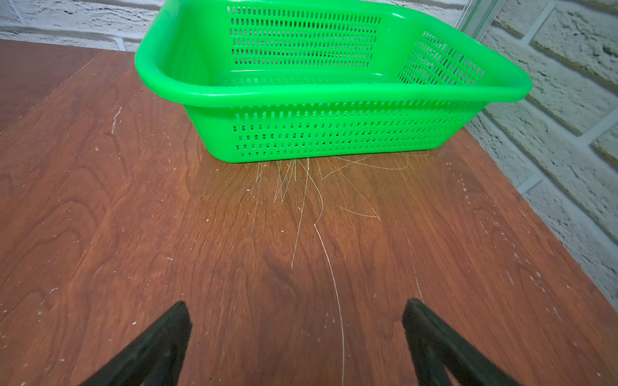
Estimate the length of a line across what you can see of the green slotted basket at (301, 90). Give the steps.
Physical size ~ 34.4 cm
Edge pixels: (143, 81), (531, 81)
Size in pixels = 531 - 143 = 388 px
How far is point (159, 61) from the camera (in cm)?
17.2
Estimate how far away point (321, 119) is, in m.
0.193
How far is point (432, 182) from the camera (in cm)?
25.5
